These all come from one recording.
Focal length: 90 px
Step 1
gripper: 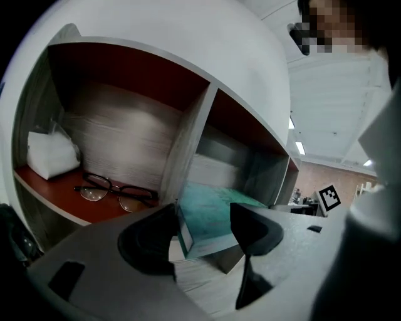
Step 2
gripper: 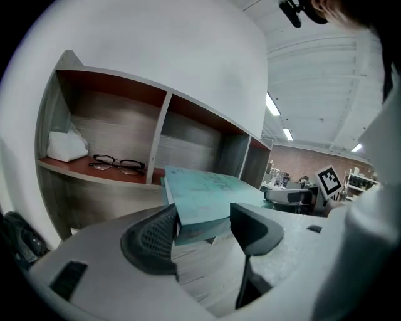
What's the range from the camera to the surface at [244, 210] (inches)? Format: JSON {"estimate_in": 3.4}
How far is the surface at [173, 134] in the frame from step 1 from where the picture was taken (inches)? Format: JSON {"estimate_in": 8.2}
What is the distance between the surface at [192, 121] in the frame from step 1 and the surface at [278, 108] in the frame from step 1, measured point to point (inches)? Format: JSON {"estimate_in": 22.7}
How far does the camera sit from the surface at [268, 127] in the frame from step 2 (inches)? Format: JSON {"estimate_in": 141.1}
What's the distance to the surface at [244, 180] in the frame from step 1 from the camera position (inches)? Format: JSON {"estimate_in": 13.6}
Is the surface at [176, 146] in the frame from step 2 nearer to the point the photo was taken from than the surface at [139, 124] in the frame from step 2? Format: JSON {"estimate": false}
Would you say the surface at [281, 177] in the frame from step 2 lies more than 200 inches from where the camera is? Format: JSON {"estimate": false}
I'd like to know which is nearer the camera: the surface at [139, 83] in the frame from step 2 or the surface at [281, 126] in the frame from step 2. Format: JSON {"estimate": "surface at [139, 83] in the frame from step 2"}
